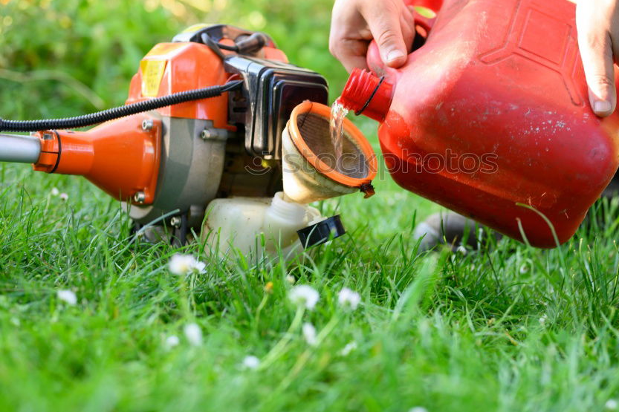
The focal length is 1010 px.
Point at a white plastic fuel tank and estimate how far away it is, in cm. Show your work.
Position in the image: (257, 228)
Edge pixels: (202, 229), (324, 217)
Size in the image = sqrt((324 - 202)^2 + (229 - 217)^2) = 123 px
Physical size: about 11.8 cm
Depth = focal length * physical size / size in the image = 1010 * 11.8 / 123 = 96.9 cm
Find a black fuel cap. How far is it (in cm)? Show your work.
Position in the image: (321, 231)
Edge pixels: (299, 240), (342, 223)
Size in the image = sqrt((342 - 299)^2 + (240 - 223)^2) = 46 px
Physical size: about 4.4 cm
Depth = focal length * physical size / size in the image = 1010 * 4.4 / 46 = 96.6 cm
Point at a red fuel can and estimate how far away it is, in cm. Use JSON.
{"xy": [496, 108], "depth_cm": 92.7}
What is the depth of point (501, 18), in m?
0.980
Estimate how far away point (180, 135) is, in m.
0.992
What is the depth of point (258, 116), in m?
0.982
